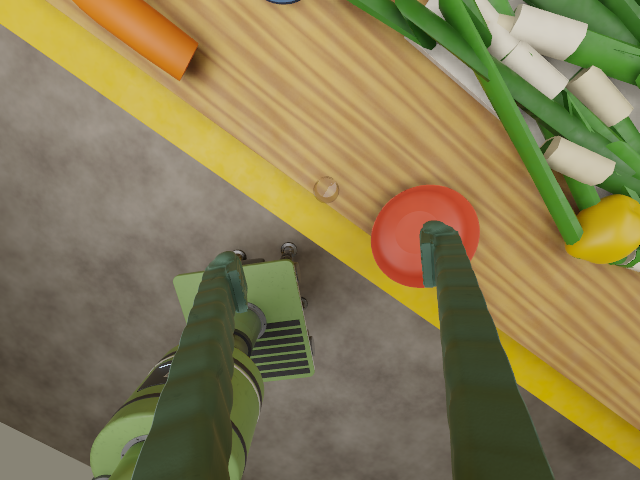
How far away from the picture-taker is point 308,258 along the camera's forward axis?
1698mm

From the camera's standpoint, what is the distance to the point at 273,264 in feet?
3.812

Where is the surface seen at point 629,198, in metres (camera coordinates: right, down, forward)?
(0.697, -0.093, 0.641)

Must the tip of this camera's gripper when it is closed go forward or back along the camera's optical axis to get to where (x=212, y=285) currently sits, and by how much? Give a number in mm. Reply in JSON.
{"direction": "back", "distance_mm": 53}

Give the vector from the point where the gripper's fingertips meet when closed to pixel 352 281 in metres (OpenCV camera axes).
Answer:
(0.189, 0.236, 1.497)

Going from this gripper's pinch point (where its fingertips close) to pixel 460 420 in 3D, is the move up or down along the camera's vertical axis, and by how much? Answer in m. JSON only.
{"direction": "down", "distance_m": 0.028}

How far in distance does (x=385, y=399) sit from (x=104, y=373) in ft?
6.449

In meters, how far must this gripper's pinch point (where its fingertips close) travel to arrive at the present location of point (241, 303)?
0.077

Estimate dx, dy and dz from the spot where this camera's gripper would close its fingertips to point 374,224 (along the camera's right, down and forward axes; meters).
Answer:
(0.122, -0.053, 0.451)

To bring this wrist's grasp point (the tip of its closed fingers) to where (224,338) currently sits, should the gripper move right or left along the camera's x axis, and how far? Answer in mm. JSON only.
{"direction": "left", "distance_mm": 52}

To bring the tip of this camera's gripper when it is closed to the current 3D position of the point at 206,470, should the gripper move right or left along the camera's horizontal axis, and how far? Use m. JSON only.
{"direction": "left", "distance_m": 0.036}

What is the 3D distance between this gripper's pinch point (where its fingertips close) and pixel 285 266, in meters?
0.946

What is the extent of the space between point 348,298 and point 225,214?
89.1 centimetres

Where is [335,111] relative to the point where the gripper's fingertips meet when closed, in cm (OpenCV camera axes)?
(2.8, -32.1, 44.4)

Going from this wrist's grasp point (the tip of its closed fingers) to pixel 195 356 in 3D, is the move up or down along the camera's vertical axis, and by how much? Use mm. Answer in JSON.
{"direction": "down", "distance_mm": 29}

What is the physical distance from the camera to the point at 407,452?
2097mm

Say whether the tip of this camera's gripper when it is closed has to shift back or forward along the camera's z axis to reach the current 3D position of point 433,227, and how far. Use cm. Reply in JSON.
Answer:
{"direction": "back", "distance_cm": 2.8}

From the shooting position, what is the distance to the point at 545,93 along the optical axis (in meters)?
0.590

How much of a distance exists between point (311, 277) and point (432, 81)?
1.269 meters

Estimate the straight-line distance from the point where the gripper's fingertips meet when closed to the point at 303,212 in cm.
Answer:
58.6
